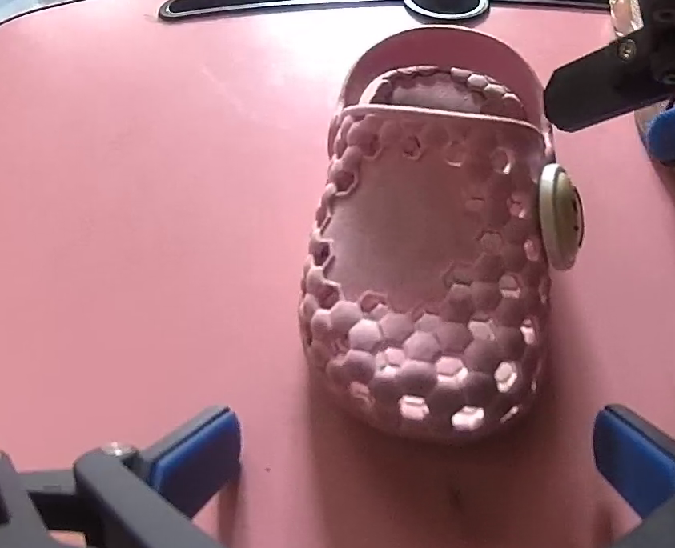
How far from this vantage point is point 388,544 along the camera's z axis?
0.143 m

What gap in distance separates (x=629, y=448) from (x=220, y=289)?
0.130m

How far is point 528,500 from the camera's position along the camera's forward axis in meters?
0.146

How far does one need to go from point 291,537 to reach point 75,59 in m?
0.247

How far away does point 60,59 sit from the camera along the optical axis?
26.9cm

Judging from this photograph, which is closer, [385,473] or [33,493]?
[33,493]

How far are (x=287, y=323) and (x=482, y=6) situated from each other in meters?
0.192

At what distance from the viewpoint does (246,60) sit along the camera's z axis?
0.831ft

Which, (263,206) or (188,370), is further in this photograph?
(263,206)

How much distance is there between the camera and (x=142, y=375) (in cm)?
17.4

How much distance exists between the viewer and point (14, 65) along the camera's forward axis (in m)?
0.273

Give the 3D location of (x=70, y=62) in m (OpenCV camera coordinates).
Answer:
(-0.138, -0.105, 0.267)

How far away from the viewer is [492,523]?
0.144 m

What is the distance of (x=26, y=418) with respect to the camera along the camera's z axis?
168mm

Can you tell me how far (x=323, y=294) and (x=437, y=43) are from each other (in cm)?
9.6

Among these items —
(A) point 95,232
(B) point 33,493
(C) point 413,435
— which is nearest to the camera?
(B) point 33,493

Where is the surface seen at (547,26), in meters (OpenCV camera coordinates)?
(0.100, -0.122, 0.259)
